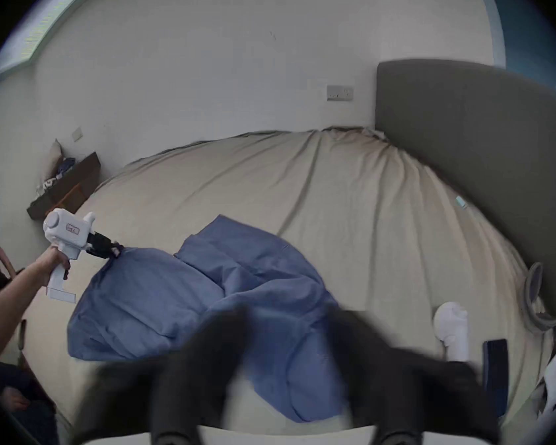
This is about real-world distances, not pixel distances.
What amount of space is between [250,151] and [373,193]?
24.04 inches

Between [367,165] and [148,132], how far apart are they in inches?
56.68

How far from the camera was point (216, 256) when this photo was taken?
0.353m

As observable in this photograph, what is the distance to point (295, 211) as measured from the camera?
0.464 m

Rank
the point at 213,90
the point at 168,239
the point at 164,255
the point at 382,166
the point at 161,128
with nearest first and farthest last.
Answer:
the point at 164,255 → the point at 168,239 → the point at 382,166 → the point at 213,90 → the point at 161,128

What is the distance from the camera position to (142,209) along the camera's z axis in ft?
1.890

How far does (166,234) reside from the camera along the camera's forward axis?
0.451 m

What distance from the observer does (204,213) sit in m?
0.503

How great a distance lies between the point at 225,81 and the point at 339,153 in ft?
2.757

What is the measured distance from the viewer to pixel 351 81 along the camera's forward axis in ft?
2.980

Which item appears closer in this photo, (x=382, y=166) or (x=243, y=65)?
(x=382, y=166)

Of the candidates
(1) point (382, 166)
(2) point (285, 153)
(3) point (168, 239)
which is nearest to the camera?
(3) point (168, 239)

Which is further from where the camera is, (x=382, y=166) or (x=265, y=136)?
(x=265, y=136)

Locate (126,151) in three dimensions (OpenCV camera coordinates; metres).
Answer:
(-1.230, -0.581, 1.138)

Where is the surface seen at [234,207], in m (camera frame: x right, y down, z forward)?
(-0.120, -0.040, 0.508)

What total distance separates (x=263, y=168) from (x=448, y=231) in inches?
24.94

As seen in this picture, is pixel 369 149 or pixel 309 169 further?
pixel 369 149

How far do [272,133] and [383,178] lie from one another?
2.639ft

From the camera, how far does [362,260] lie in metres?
0.329

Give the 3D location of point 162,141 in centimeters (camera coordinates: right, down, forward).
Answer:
(-84.9, -59.7, 113.5)

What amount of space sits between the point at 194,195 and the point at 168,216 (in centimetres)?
11.9

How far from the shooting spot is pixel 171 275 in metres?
0.346

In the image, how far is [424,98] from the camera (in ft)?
1.707
